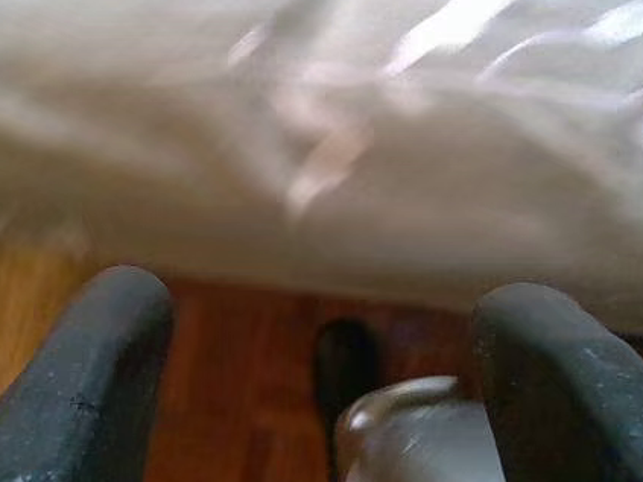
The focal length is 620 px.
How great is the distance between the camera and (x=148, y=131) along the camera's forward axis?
0.250 metres

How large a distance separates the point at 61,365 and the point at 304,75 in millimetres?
194

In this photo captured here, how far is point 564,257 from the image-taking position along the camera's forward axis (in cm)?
25.9

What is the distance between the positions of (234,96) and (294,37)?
0.107 ft

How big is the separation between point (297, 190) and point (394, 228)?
0.044 metres

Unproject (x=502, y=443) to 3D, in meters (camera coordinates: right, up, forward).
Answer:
(0.028, -0.031, 0.094)

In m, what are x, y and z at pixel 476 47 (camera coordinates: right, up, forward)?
(0.058, 0.072, 0.237)

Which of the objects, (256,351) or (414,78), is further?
(256,351)

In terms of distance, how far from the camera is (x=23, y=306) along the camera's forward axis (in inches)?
31.98

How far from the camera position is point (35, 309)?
81.0 cm

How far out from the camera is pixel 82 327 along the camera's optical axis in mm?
76

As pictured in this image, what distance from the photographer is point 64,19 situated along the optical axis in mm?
243

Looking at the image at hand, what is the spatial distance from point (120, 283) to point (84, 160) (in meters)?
0.187

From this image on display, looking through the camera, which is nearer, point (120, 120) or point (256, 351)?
point (120, 120)

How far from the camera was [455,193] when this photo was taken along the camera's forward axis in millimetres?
250

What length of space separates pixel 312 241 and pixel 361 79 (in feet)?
0.241

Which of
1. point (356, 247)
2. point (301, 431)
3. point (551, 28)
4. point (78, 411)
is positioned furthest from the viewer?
point (301, 431)

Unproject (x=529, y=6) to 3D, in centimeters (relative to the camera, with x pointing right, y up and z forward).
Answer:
(7.7, 8.7, 23.6)

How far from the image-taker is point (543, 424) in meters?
0.079

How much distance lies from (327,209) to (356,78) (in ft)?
0.178

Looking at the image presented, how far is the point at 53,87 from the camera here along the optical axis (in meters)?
0.247

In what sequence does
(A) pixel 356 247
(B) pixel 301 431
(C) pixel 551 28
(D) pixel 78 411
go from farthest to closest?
(B) pixel 301 431 > (A) pixel 356 247 > (C) pixel 551 28 > (D) pixel 78 411

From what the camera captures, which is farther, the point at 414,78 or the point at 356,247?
the point at 356,247
